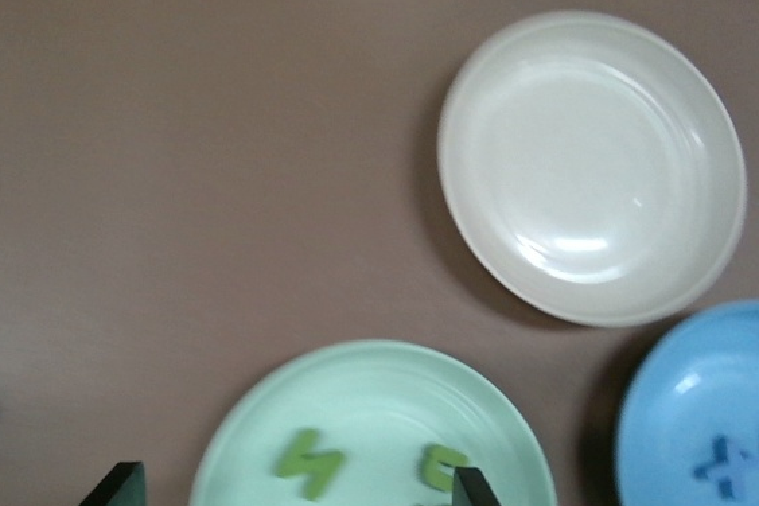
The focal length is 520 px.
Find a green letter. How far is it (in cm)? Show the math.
Position in the image: (323, 463)
Endpoints: (289, 447), (330, 478)
Size in pixels = sqrt((330 - 289)^2 + (478 - 447)^2) = 51 px
True size ≈ 2.9 cm
Depth = focal length * true size / size in pixels = 520 * 2.9 / 51 = 29.6 cm
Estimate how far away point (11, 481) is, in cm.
28.0
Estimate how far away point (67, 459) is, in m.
0.285
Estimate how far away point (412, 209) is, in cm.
32.4
